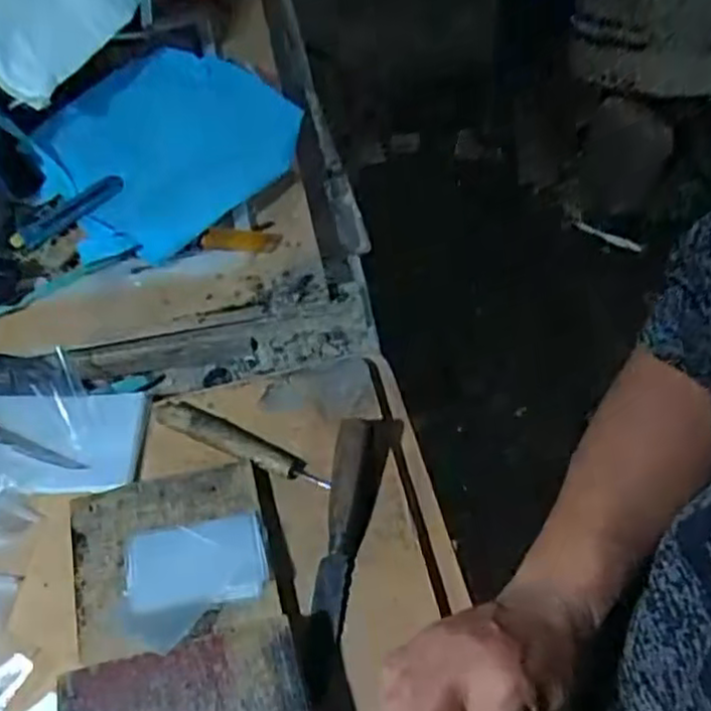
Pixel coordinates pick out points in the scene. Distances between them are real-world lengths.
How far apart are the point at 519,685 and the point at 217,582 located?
0.925ft

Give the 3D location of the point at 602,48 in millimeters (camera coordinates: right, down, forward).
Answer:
(475, -568, 1594)

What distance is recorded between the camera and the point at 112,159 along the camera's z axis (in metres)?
0.828

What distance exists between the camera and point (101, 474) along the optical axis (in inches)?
24.47

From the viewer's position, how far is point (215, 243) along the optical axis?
75.8 cm

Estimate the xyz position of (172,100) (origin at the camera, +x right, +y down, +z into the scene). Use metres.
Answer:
(-0.211, -0.270, 0.862)

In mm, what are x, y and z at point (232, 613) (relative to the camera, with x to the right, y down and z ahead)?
(-98, 205, 518)

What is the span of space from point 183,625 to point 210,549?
6.5 cm

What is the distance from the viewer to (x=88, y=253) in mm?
746

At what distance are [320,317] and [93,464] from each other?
26.8 centimetres

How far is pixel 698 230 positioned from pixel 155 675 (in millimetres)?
436

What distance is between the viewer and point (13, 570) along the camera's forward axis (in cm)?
57.7

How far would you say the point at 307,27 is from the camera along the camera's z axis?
128.5 centimetres

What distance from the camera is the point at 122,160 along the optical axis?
0.836m

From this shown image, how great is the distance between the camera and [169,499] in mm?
586

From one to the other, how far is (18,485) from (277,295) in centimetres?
30.6

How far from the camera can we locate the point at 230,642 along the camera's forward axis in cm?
47.5

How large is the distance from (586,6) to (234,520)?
131.5 cm
